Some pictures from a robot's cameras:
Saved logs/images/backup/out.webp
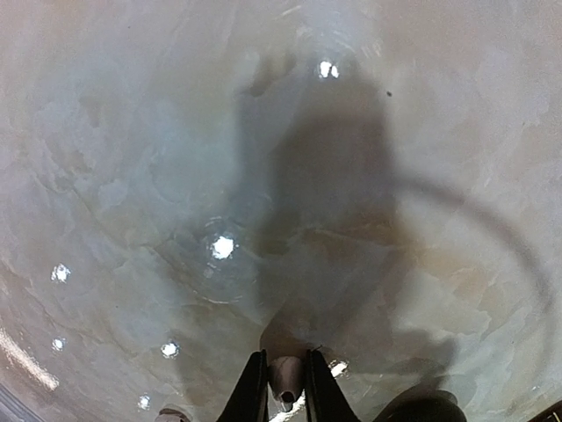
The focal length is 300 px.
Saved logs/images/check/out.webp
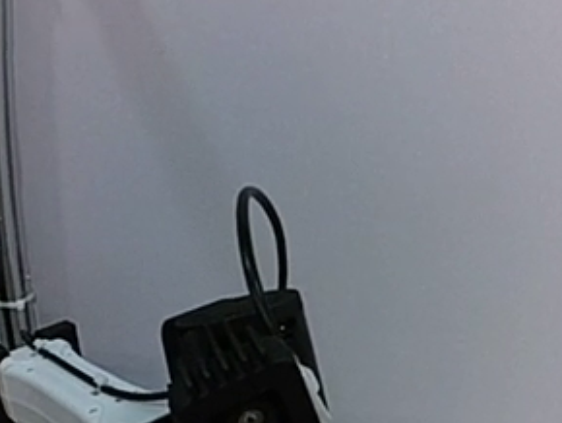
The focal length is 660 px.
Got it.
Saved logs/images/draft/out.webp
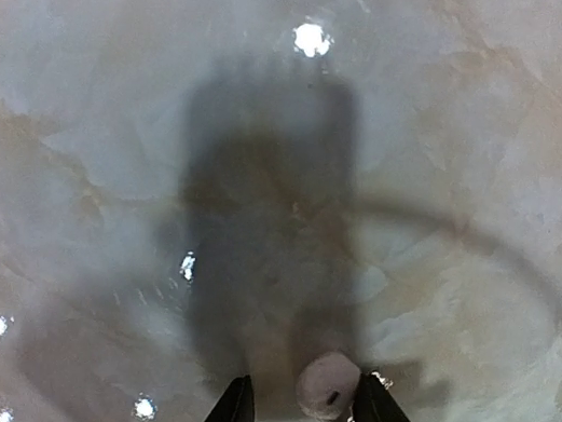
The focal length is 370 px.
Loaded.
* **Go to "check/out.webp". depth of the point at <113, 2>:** 53.5cm.
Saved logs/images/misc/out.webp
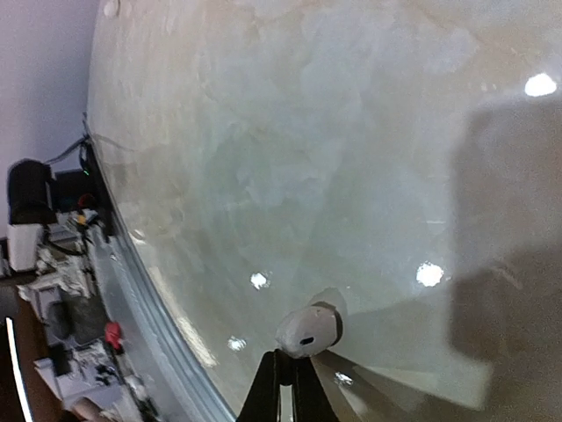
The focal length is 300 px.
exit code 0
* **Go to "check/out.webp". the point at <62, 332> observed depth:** 49.2cm.
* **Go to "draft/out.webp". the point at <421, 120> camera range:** 7.3cm.
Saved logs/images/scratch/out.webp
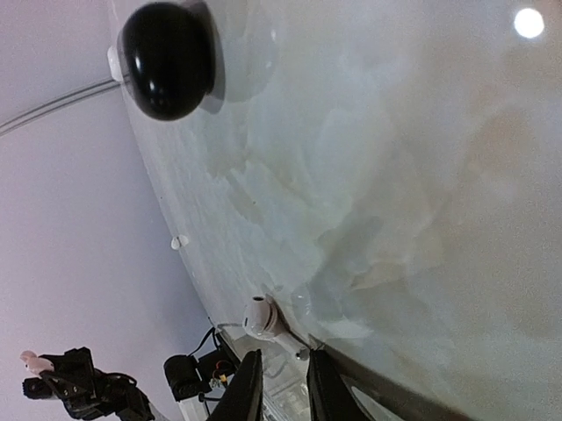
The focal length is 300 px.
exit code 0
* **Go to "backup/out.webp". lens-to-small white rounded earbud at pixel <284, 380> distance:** 8.8cm.
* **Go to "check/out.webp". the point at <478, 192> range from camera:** 50.2cm.
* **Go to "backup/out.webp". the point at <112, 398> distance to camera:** 12.6cm.
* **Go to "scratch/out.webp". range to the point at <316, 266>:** 7.0cm.
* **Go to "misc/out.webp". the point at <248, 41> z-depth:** 9.6cm.
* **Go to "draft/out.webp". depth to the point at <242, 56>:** 7.1cm.
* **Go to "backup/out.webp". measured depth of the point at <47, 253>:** 9.6cm.
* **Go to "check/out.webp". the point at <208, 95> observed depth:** 53.4cm.
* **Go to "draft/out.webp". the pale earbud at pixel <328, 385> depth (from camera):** 8.9cm.
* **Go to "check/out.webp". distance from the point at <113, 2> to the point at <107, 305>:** 27.0cm.
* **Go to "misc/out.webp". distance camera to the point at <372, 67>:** 6.4cm.
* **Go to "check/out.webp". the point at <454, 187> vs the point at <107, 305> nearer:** The point at <454, 187>.
